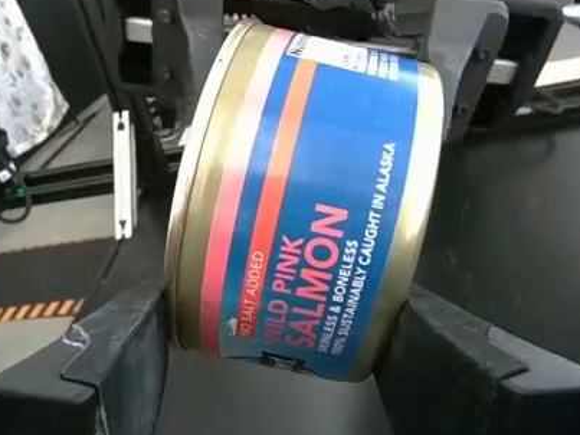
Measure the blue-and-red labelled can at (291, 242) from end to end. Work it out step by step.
Real size ≈ 6.9 cm
Edge pixels: (265, 364), (336, 42)
Size in pixels = √((336 - 265)² + (364 - 42)²) = 330 px
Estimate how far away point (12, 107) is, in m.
3.038
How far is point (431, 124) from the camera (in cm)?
8.8
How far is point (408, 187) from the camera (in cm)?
8.4
